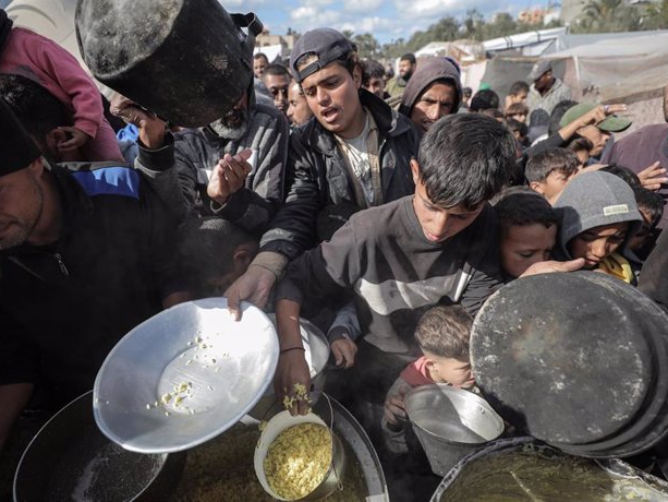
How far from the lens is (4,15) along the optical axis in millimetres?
2422

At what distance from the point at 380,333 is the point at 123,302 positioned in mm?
1541

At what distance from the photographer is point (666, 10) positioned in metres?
23.2

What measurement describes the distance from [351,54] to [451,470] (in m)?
2.56

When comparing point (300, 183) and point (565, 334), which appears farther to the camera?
point (300, 183)

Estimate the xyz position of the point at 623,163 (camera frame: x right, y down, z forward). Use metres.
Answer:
(2.62, -0.79, 3.40)

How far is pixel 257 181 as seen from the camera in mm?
2864

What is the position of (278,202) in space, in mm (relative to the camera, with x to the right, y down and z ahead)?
(-414, -363, 2829)

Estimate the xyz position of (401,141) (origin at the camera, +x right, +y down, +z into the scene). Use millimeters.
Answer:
(503, -814, 2803)

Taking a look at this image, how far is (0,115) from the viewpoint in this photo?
4.52 feet

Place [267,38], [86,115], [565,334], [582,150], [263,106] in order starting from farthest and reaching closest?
[267,38] → [582,150] → [263,106] → [86,115] → [565,334]

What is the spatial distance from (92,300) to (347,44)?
2.29 m

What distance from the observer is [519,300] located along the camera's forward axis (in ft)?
4.70

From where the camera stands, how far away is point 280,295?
7.02 feet

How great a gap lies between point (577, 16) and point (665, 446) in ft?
233

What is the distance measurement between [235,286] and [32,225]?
93cm

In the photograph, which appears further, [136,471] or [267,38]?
[267,38]

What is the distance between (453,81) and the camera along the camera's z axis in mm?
3380

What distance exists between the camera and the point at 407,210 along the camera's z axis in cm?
214

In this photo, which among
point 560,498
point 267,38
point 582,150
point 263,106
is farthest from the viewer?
point 267,38

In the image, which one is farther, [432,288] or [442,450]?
[432,288]

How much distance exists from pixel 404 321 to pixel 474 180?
1.05m

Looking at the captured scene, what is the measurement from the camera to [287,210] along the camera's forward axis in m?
2.66
